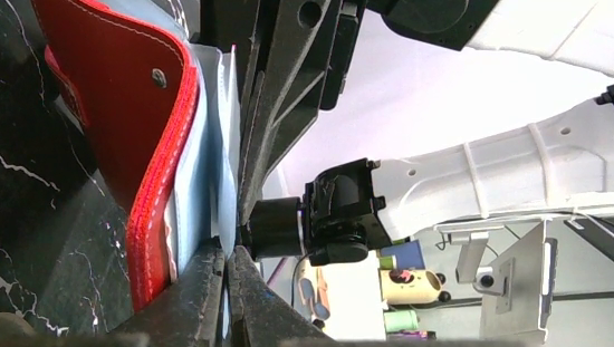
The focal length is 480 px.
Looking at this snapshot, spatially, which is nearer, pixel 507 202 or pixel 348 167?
pixel 507 202

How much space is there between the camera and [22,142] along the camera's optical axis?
0.178m

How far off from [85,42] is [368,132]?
64.6 centimetres

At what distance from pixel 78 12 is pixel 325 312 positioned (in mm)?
924

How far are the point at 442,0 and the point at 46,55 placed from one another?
0.199 metres

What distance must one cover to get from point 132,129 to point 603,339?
11.092ft

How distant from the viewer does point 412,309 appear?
3045 millimetres

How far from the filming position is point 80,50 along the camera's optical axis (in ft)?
0.530

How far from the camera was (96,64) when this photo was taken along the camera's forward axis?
160mm

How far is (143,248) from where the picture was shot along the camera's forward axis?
88 mm

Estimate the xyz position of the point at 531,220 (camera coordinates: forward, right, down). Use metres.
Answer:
(0.858, 0.368, 0.079)

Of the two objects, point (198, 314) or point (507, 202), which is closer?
point (198, 314)

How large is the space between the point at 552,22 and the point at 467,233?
23.68 inches

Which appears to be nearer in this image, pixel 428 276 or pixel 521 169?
pixel 521 169

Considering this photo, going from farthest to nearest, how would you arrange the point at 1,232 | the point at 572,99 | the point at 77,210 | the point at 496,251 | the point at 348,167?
the point at 496,251, the point at 572,99, the point at 348,167, the point at 77,210, the point at 1,232

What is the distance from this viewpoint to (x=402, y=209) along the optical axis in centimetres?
44.9

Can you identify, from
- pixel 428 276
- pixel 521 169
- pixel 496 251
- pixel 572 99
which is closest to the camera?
pixel 521 169

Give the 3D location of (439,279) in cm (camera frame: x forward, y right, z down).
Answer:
(307.0, 79.4, 65.0)

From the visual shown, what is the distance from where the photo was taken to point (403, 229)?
1.498 feet

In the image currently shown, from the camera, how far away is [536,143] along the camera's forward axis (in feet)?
1.408

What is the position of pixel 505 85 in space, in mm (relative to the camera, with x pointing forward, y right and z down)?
(726, 272, -122)

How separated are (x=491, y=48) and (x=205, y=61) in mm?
232

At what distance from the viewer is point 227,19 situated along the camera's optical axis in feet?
0.589
